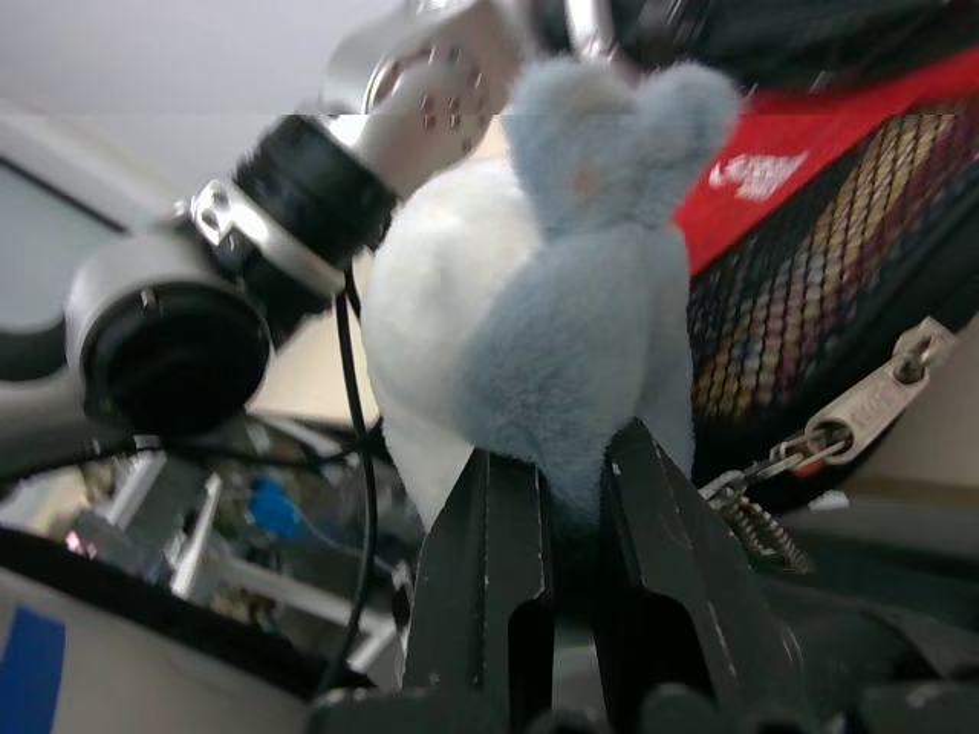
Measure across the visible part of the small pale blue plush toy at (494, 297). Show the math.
Real size ≈ 4.6 cm
Endpoints: (372, 281), (686, 324)
Apparent size = √((686 − 372)² + (324 − 281)²) = 317 px
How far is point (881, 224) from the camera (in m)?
0.162
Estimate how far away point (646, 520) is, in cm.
6.6
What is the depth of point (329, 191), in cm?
21.6
